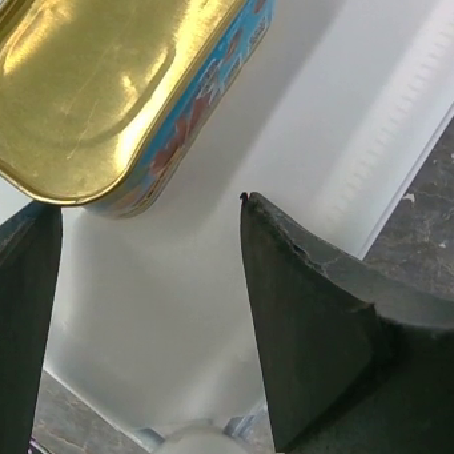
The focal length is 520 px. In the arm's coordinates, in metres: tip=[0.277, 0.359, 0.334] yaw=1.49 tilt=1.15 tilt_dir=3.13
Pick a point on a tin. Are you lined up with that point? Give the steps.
Tin: pixel (92, 79)
Going straight down, the gripper lands at: (149, 209)
Gap right in the picture ≈ -0.007 m
Gap up in the picture ≈ 0.027 m
Picture right, in the arm's axes = (cos(yaw), sin(yaw)) = (cos(1.49), sin(1.49)) = (0.081, 0.997)
Picture up, in the arm's axes = (-sin(yaw), cos(yaw)) = (-0.997, 0.081)
Move = gap right * picture right + gap up * picture up = -0.007 * (0.081, 0.997) + 0.027 * (-0.997, 0.081) = (-0.027, -0.005) m
New position = tip + move = (0.277, 0.359) + (-0.027, -0.005) = (0.250, 0.354) m
Distance to move = sqrt((-0.027)^2 + (-0.005)^2) = 0.027 m
Lined up (within 0.02 m)? 0.027 >= 0.02, so no
